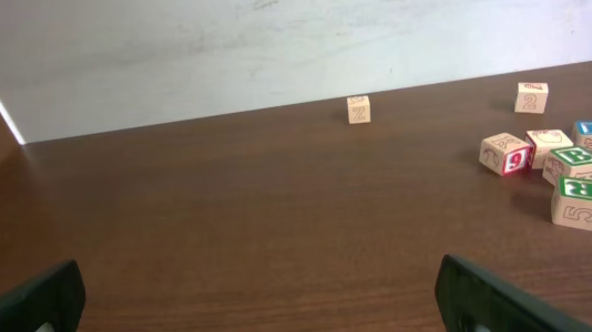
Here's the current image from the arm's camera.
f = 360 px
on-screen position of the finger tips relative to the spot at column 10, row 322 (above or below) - above
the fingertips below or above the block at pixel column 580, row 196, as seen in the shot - below
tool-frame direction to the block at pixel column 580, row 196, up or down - down
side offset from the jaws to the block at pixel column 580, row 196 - right: 25.1cm
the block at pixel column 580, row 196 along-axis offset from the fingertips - 16.6cm
